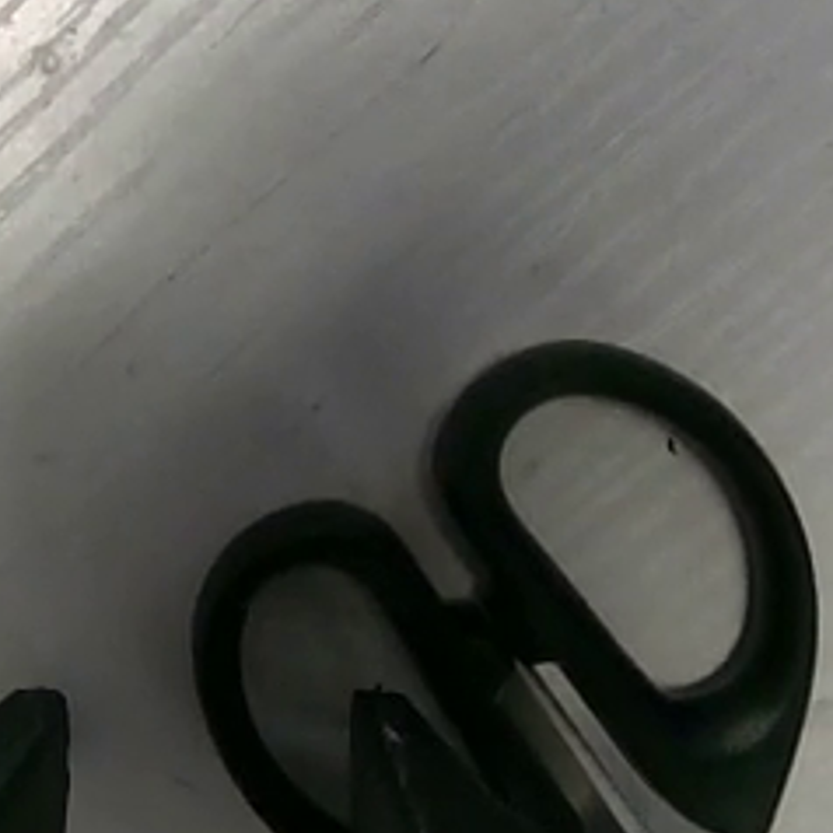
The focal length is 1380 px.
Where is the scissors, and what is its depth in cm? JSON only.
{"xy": [712, 743], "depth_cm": 15.0}
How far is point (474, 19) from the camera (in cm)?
12.8
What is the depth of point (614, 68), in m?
0.130
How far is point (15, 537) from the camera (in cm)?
14.3
